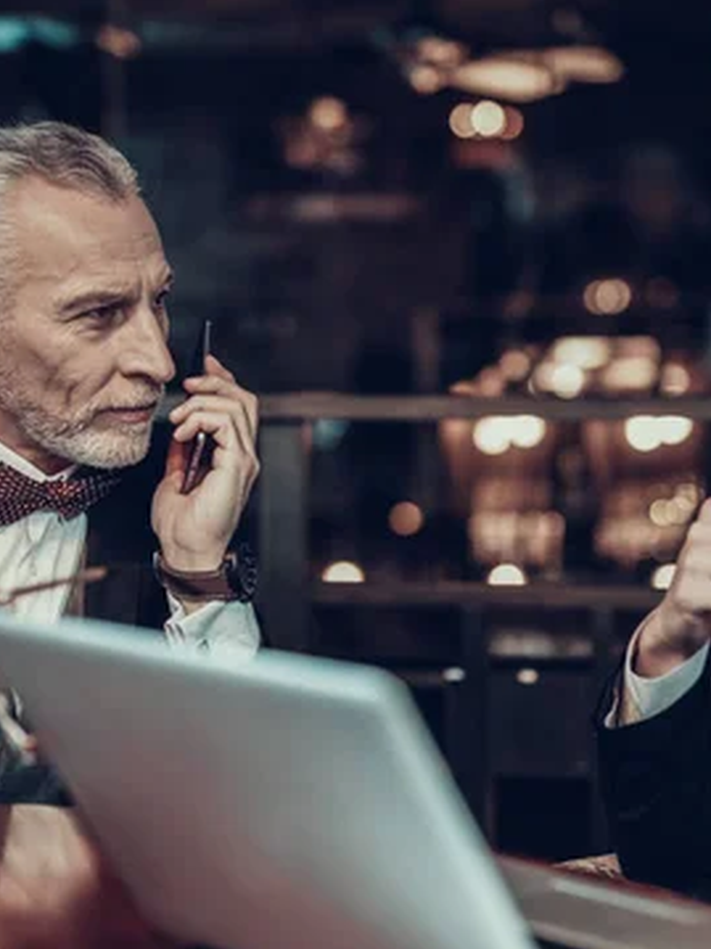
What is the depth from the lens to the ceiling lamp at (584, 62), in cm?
746.9
